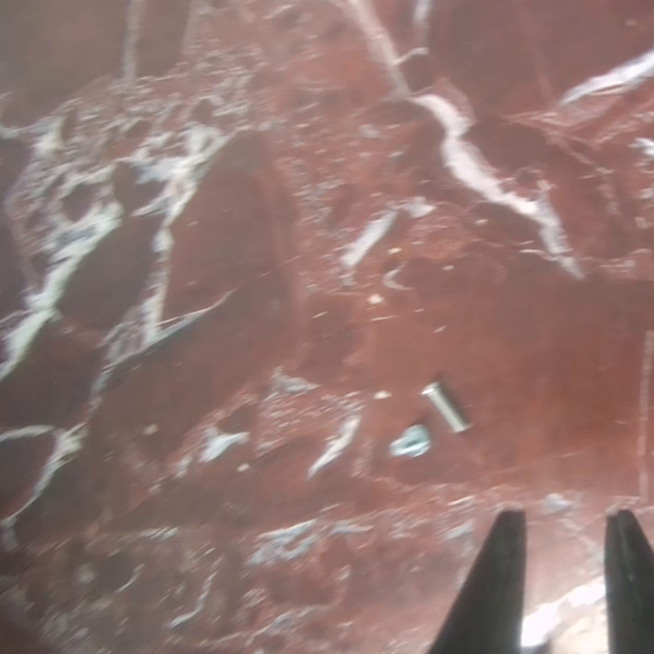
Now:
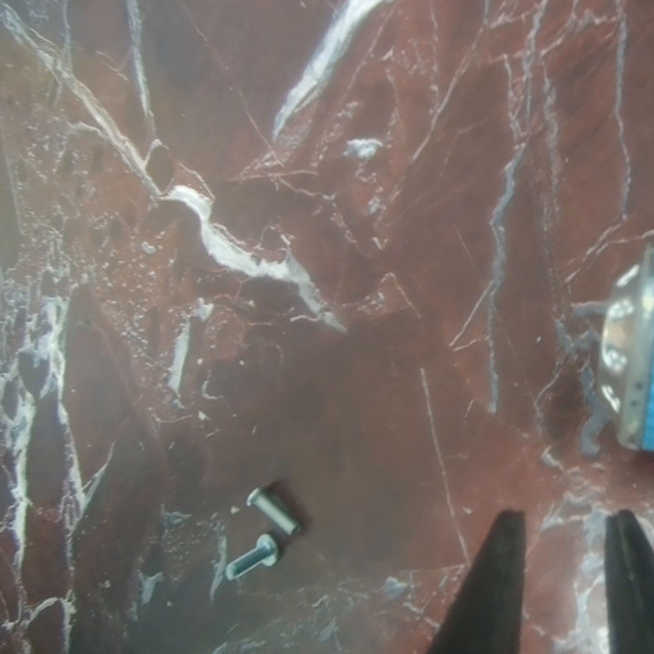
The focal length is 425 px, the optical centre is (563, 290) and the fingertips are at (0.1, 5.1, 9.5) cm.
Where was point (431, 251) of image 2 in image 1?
out of view
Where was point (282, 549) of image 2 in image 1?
[434, 443]
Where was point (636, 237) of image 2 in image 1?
out of view
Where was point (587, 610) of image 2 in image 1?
out of view
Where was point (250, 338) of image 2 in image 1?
[468, 250]
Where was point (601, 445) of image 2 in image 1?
out of view
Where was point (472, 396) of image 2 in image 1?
out of view
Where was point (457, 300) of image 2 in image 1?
out of view
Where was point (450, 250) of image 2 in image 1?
out of view
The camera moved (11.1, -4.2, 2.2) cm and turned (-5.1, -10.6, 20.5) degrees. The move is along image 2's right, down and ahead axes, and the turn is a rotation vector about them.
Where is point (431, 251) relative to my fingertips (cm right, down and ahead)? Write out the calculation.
Same point in image 1: out of view, so can't triangulate
Depth: about 13.4 cm
Right of the camera = (x - centre x) * depth / focal length = (431 - 563) * 13.4 / 425 = -4.2 cm
Down from the camera = (y - centre y) * depth / focal length = (251 - 290) * 13.4 / 425 = -1.2 cm
From the fingertips = (right, down, depth) - fingertips = (-4.2, -1.2, 13.4) - (0.1, 5.1, 9.5) = (-4.3, -6.3, 3.9) cm
Between the fingers? no
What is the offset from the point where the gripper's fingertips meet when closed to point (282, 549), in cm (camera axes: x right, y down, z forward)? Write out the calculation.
Same point in image 1: (434, 443)
Lens distortion: small
Corrected for the turn = (434, 443) rotated by (5.1, 10.6, -20.5) degrees = (568, 418)
Shift in x = 568 - 282 = 286 px
Pixels from centre = 568 - 563 = 5 px
Depth = (focal length * move right - pixels from centre * move ahead) / shift = (425 * 11.1 - 5 * 2.2) / 286 = (4717.5 - 11) / 286 = 4706.5 / 286 = 16.5 cm
Right of the camera: about -10.9 cm
Down from the camera: about 9.4 cm
From the fingertips = (right, down, depth) - fingertips = (-10.9, 9.4, 16.5) - (0.1, 5.1, 9.5) = (-11.0, 4.3, 7.0) cm
Between the fingers? no
